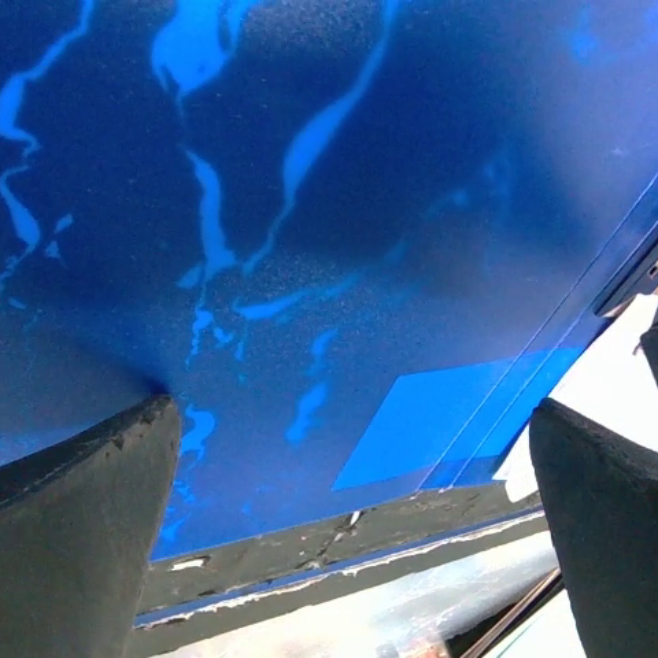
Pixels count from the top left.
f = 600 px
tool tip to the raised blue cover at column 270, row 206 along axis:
0.4 inches
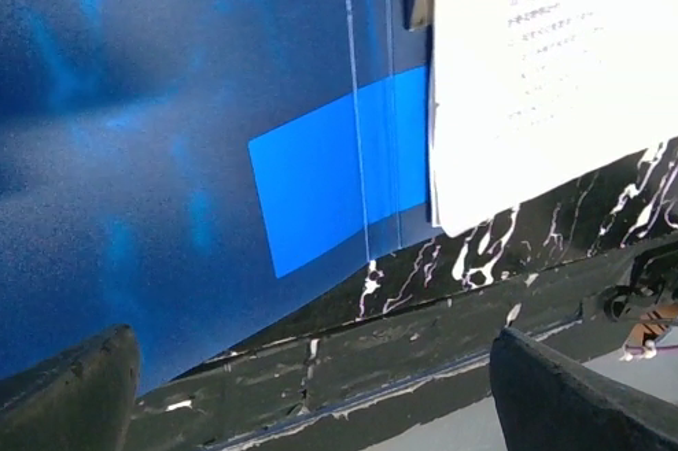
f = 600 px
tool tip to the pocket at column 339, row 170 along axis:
4.6 inches
